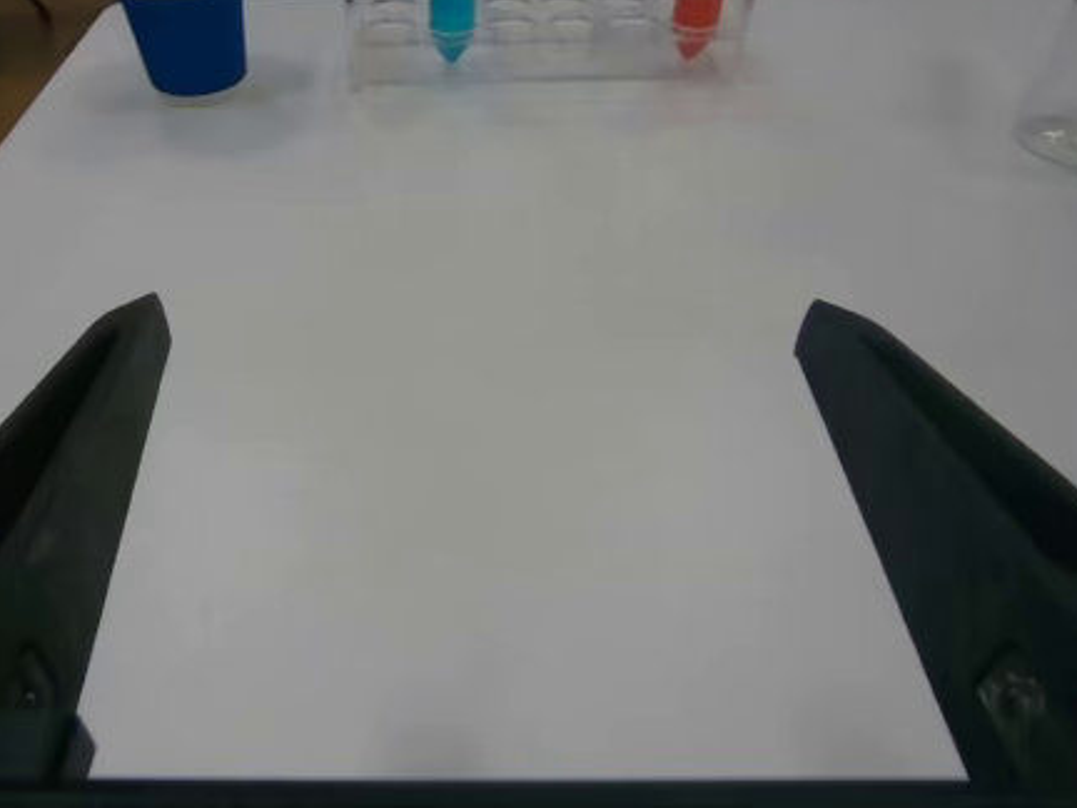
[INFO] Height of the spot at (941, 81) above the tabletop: 0.0 inches
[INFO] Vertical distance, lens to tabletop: 8.9 inches
